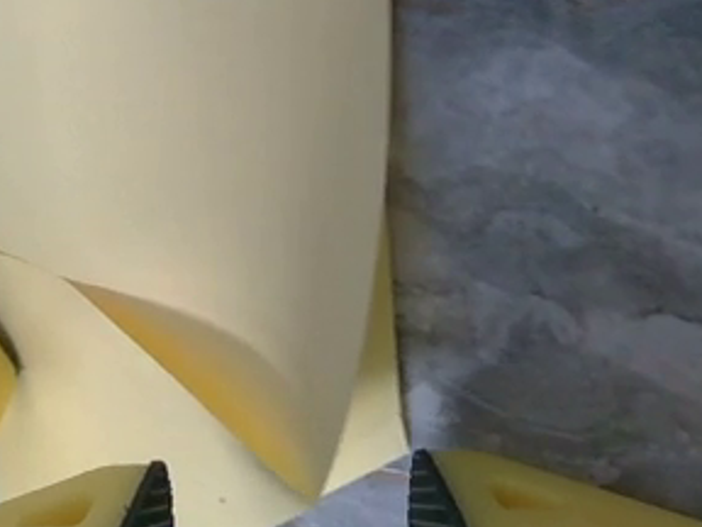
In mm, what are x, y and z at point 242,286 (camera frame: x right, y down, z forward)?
(-12, 2, 107)

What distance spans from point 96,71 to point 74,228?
2.6 centimetres

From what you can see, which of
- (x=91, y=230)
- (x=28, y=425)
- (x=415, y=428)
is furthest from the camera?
(x=28, y=425)

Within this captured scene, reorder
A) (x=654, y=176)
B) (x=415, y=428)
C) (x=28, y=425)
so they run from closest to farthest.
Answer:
1. (x=654, y=176)
2. (x=415, y=428)
3. (x=28, y=425)

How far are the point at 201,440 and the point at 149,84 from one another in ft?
0.16

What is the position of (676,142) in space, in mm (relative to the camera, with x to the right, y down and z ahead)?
(23, -9, 70)

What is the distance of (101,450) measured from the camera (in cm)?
14.7

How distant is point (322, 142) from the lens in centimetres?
9.1

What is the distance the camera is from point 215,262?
4.27 inches

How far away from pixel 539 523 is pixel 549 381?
13mm

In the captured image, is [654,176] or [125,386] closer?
[654,176]

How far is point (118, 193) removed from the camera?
115 mm

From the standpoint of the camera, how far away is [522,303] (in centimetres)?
8.5

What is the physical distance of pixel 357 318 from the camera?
9.8 centimetres

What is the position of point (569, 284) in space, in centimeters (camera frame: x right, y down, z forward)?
(1.8, 0.1, 8.1)

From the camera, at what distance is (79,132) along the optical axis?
0.377 ft

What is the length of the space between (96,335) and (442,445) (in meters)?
0.06

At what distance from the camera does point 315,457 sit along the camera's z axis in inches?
4.39

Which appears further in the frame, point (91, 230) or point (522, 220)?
point (91, 230)

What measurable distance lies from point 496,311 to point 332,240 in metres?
0.02

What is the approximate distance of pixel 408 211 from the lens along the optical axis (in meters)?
0.09
